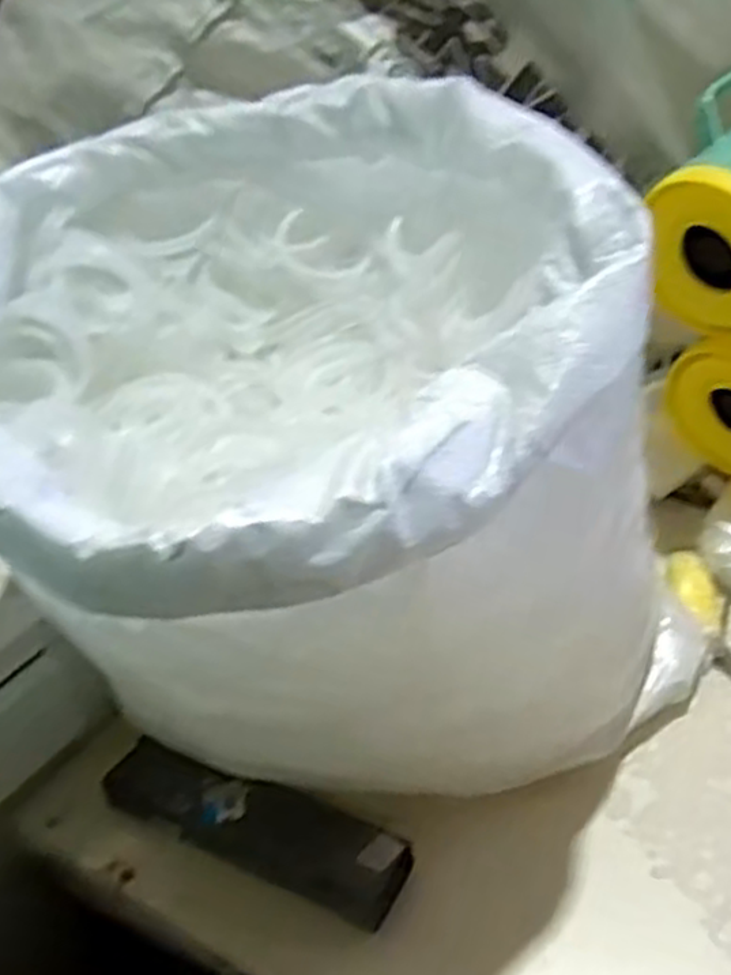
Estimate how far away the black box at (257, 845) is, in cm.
59.2
